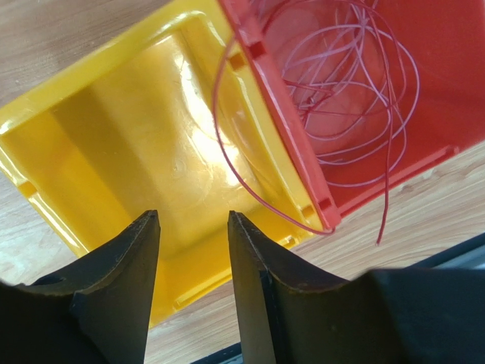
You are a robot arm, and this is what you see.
Looking at the picture, are the fingertips to the right or to the left of the red bin at (460, 91)?
Answer: Left.
Horizontally, relative to the yellow bin at (126, 129), is the red bin at (460, 91) left or right in the picture?
Answer: Right.
